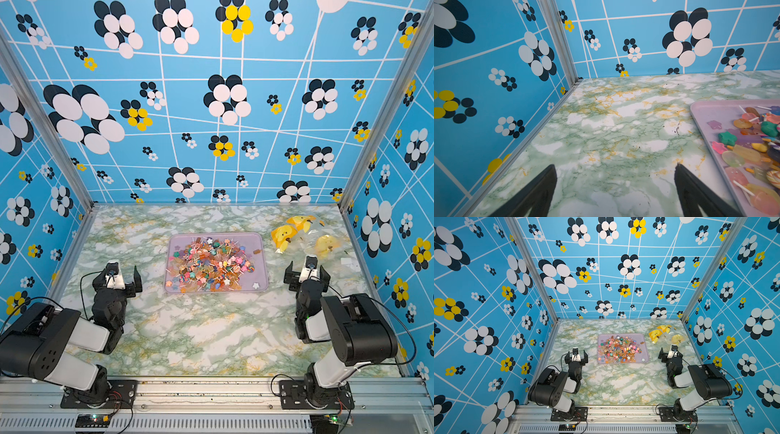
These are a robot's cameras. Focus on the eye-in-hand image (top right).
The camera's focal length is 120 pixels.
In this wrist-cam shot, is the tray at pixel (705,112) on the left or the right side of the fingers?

right

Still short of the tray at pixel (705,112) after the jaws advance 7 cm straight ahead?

yes

